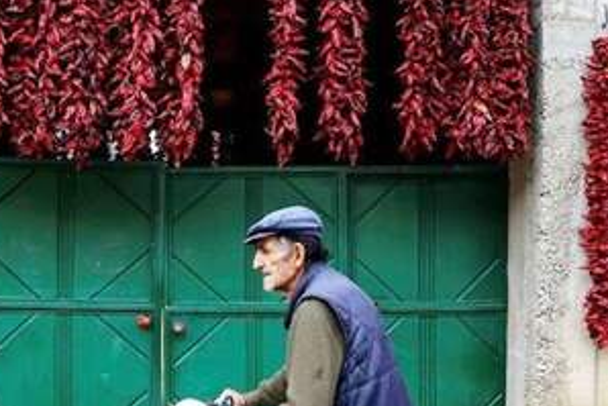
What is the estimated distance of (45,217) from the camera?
5588 millimetres

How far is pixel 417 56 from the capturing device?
5.37m

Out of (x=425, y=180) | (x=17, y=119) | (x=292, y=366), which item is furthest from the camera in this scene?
(x=425, y=180)

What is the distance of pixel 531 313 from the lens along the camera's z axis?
5.69 meters

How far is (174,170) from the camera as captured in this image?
5.76m

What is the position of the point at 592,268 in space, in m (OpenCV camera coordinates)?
(1.50, 0.34, 5.63)

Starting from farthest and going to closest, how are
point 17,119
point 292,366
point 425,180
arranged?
point 425,180 → point 17,119 → point 292,366

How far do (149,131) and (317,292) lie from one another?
2088 mm

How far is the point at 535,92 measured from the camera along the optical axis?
18.7ft

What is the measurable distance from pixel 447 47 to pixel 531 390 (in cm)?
187

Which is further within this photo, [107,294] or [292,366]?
[107,294]

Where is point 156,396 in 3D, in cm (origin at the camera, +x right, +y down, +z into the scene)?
(-82, 107, 572)

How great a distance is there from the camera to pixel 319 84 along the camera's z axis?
5.37m

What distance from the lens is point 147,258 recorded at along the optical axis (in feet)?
18.7

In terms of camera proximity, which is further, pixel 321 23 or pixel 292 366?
pixel 321 23

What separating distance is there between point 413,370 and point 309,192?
1.16 metres

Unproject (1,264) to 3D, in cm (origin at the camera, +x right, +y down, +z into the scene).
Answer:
(-164, 33, 554)

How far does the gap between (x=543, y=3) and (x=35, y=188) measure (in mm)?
2886

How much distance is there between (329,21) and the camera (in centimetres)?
526

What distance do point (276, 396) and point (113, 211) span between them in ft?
6.90

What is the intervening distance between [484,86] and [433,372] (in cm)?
165

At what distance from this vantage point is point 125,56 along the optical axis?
515 centimetres

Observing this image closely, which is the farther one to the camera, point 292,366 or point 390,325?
point 390,325
